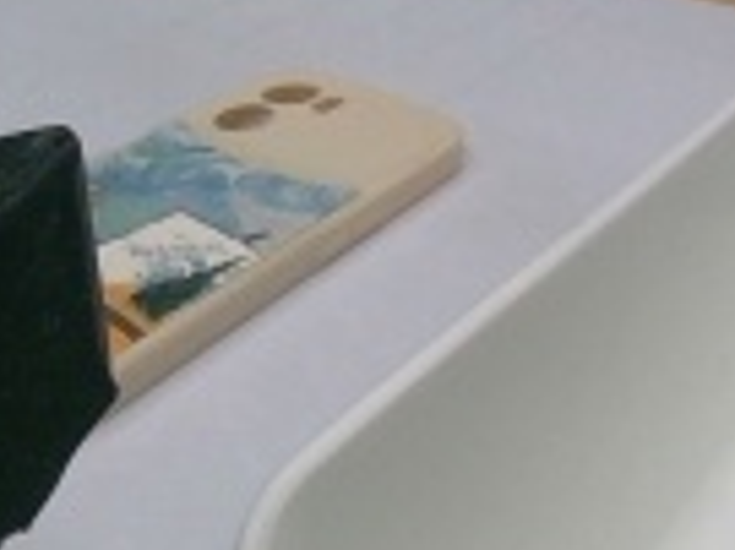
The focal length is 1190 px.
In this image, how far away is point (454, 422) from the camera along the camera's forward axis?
15.4 cm

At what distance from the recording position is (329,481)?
136 mm

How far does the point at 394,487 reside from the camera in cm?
14.9

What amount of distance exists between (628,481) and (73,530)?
0.116m

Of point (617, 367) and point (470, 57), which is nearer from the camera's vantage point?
point (617, 367)

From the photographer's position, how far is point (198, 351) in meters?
0.307

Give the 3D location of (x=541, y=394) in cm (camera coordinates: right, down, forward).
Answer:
(2.6, 1.7, 17.2)

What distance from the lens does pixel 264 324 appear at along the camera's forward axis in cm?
31.5

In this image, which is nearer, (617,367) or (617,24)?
(617,367)

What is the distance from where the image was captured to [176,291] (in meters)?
0.310

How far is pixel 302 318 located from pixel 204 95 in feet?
0.436

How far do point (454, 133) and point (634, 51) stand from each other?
112 mm

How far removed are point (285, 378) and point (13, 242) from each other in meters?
0.219

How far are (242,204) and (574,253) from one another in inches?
7.49

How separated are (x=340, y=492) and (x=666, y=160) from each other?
3.11 inches

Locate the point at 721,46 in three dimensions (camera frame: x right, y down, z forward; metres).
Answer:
(0.140, -0.090, 0.448)

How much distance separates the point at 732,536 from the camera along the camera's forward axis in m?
0.245

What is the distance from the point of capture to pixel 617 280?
18.1cm

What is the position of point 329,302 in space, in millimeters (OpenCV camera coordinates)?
(-8, 7, 321)

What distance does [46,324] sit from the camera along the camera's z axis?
84 millimetres
